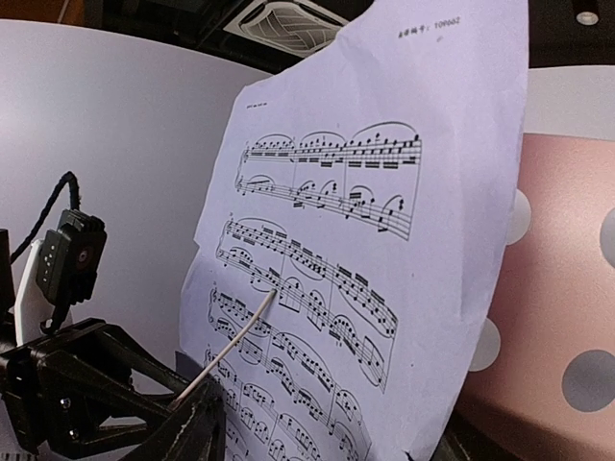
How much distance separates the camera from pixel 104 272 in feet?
1.78

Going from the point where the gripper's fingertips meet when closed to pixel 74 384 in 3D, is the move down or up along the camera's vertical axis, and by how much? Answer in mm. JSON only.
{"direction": "down", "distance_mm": 28}

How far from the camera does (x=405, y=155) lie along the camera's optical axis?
0.10m

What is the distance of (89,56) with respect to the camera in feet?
1.48

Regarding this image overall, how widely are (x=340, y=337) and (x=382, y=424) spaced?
3.5 cm

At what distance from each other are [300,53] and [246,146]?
3.19 m

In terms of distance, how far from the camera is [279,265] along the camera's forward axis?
15.4cm

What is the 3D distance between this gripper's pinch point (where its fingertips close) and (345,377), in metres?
0.02

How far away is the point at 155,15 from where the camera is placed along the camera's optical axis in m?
2.31

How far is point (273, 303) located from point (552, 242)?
122 mm

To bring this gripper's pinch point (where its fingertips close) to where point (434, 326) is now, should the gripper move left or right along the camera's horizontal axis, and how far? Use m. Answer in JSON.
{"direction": "right", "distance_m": 0.031}

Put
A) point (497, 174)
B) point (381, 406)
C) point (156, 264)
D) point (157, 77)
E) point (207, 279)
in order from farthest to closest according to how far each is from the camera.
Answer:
point (156, 264) > point (157, 77) > point (207, 279) > point (381, 406) > point (497, 174)

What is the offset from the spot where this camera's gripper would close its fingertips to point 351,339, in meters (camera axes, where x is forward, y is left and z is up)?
(0.014, -0.013, 0.015)

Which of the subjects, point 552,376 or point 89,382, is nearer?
point 552,376

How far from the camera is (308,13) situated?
219.2 cm

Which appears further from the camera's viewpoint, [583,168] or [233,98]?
[233,98]

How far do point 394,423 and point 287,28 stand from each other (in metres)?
2.94

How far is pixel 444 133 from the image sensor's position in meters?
0.08

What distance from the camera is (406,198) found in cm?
9.3

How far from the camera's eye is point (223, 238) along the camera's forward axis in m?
0.20

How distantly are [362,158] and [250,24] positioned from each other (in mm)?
2878

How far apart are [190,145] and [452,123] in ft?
2.00

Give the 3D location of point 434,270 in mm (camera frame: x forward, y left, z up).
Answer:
(80, -33, -11)

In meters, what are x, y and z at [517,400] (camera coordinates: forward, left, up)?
(0.079, -0.066, -0.054)

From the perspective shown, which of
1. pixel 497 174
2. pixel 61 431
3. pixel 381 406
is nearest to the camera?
pixel 497 174

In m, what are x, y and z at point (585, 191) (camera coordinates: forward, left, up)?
(0.073, -0.083, 0.011)

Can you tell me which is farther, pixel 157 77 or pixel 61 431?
pixel 157 77
